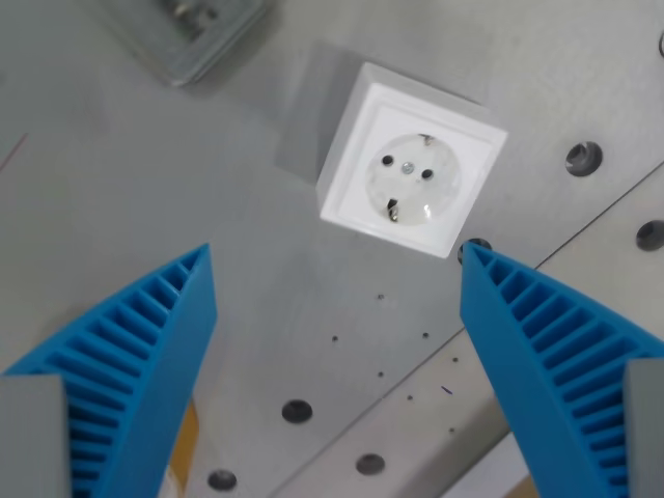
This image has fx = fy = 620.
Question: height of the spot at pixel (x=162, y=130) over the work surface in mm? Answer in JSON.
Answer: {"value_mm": 0}

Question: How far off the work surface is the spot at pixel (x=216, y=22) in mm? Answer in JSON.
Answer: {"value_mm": 15}

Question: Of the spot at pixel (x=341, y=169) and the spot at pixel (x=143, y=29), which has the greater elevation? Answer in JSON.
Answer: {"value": "spot at pixel (x=341, y=169)"}

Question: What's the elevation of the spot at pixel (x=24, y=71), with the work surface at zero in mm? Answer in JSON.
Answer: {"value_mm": 0}

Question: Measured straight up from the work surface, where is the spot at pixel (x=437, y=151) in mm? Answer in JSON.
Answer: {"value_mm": 42}

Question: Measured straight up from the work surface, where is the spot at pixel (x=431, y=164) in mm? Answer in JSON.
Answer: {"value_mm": 35}

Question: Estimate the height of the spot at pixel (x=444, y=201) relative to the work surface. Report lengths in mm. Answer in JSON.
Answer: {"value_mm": 47}

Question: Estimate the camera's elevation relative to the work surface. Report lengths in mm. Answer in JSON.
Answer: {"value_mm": 299}

